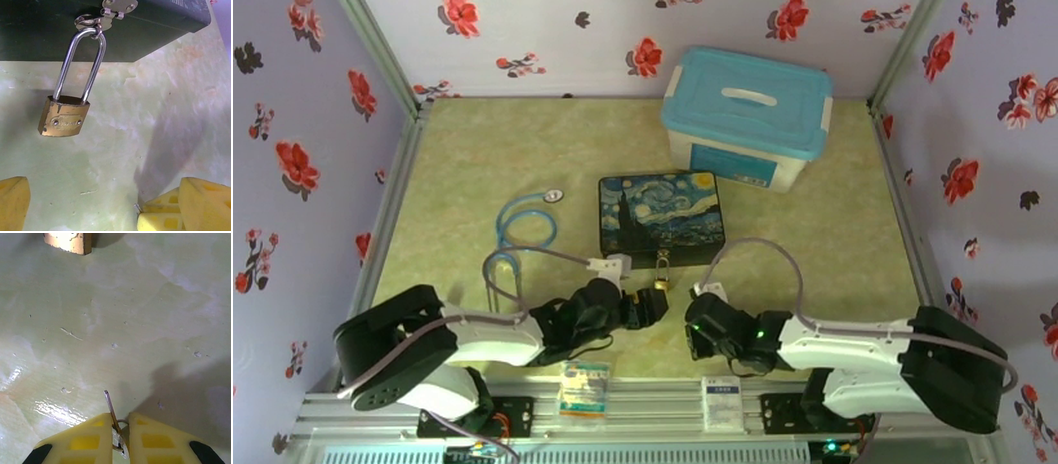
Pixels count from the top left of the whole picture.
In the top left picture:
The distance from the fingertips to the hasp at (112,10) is 8.1 cm.
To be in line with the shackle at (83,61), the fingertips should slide 1.9 cm left.
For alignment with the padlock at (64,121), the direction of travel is left.
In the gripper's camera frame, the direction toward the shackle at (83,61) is up.
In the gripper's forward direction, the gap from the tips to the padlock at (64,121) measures 4.6 cm.
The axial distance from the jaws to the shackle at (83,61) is 11.2 cm.
